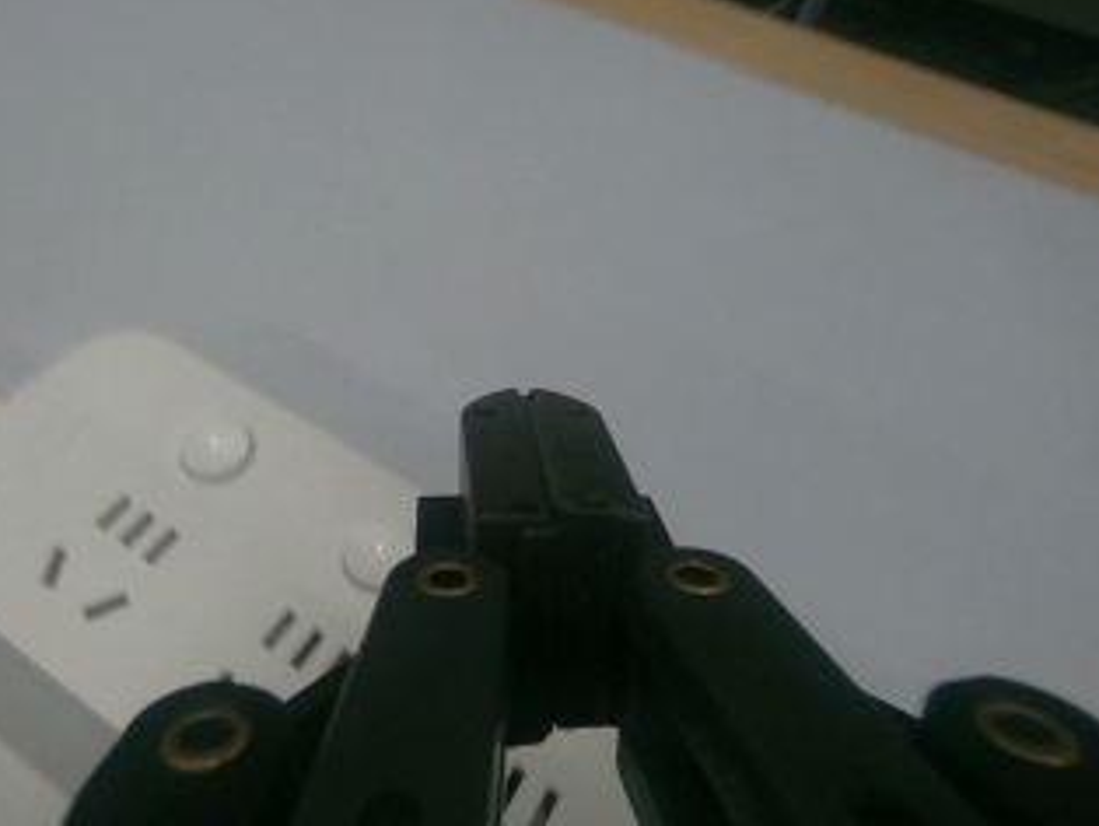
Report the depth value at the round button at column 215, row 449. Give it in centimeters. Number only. 15.7
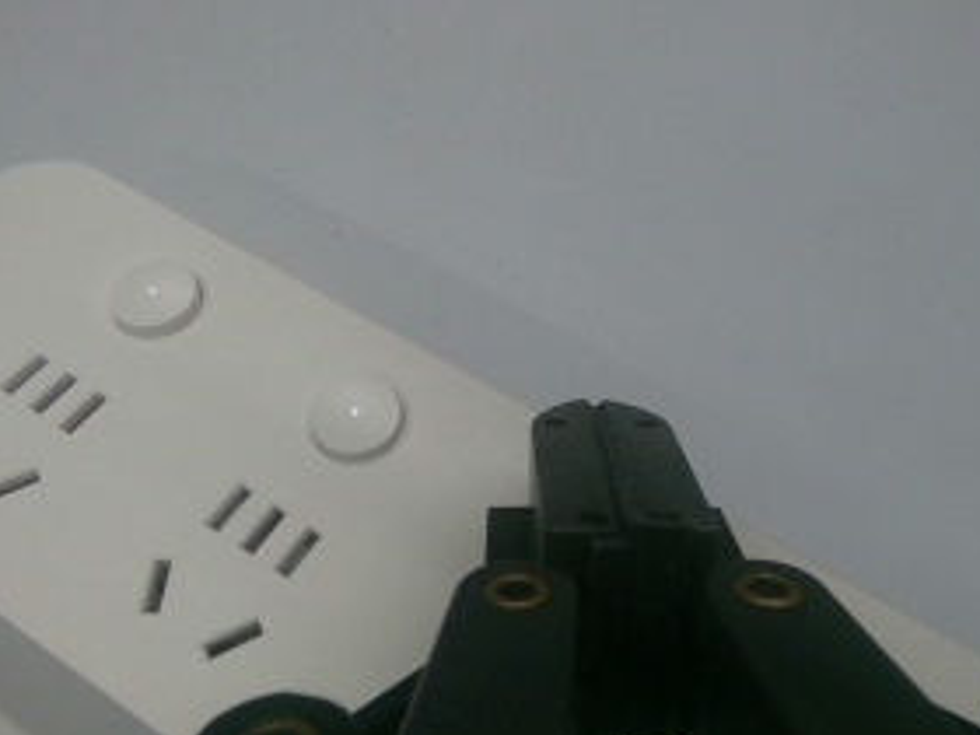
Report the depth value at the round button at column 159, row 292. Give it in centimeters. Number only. 12.5
